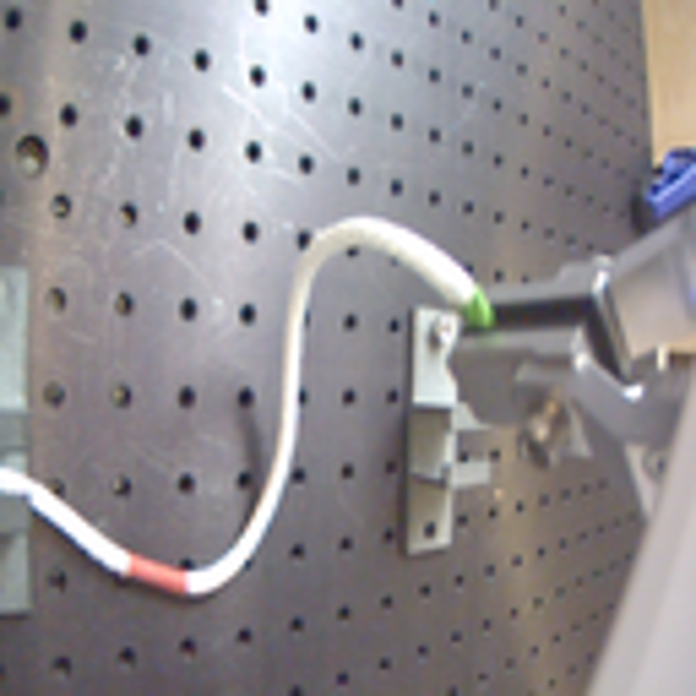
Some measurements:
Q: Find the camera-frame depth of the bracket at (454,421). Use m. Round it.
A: Roughly 0.28 m
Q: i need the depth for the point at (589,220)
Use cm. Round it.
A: Roughly 37 cm
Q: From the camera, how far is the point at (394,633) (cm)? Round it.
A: Roughly 27 cm
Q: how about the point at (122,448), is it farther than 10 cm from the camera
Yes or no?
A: Yes
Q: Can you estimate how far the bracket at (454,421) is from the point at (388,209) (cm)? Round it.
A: Roughly 9 cm
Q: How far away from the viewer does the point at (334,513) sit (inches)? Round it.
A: Roughly 10 in
